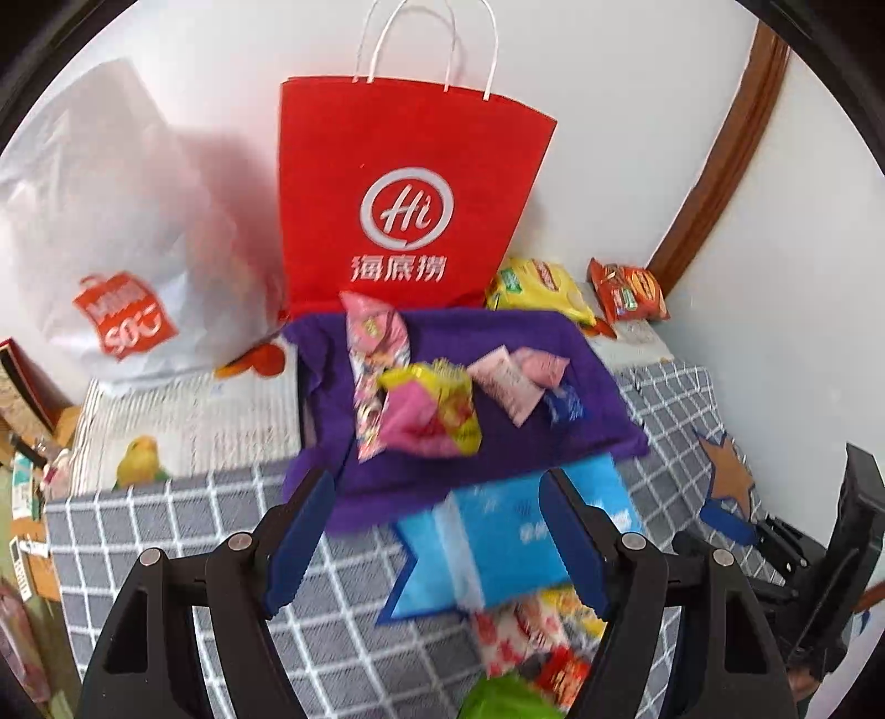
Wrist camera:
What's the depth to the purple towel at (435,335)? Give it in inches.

Approx. 15.1 in

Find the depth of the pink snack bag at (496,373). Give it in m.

Approx. 0.352 m

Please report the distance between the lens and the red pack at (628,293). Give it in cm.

Approx. 51.4 cm

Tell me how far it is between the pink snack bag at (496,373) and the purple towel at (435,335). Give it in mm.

Approx. 84 mm

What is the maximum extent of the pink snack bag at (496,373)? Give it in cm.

Approx. 7.8 cm

